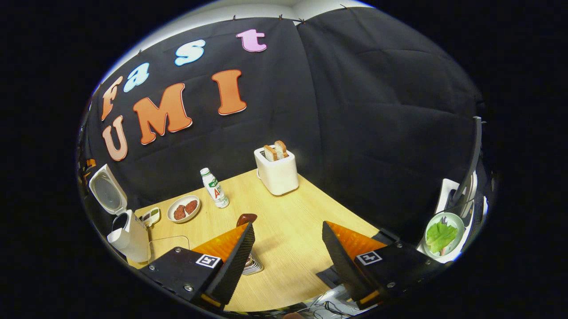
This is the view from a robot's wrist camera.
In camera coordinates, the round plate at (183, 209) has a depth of 508 millimetres.
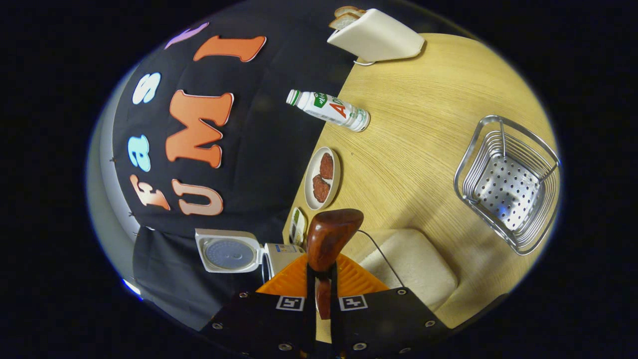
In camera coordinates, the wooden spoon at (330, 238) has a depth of 88 millimetres.
